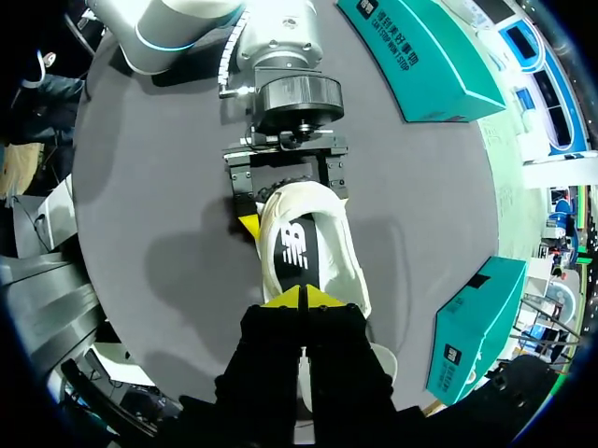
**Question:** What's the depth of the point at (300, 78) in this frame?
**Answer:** 117 mm

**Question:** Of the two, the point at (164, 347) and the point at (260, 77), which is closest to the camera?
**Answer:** The point at (260, 77)

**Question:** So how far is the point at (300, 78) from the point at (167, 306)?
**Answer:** 312 mm

